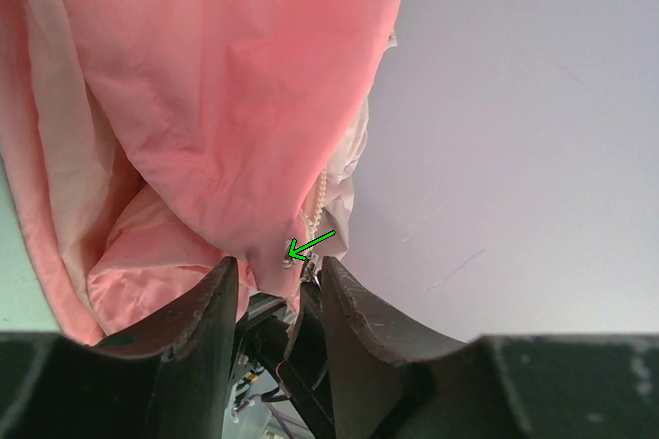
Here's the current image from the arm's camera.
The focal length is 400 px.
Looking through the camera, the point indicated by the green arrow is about 14.7 centimeters away.
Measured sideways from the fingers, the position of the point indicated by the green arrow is 0.4 centimeters right.
